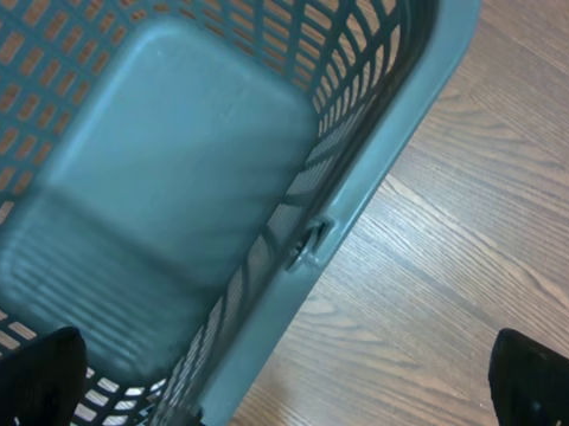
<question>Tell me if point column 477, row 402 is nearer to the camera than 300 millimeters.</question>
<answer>no</answer>
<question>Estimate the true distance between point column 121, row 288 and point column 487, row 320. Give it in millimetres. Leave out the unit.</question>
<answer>411</answer>
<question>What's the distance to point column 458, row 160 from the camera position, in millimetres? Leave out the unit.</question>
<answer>441</answer>
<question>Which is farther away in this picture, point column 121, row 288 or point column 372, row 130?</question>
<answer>point column 121, row 288</answer>
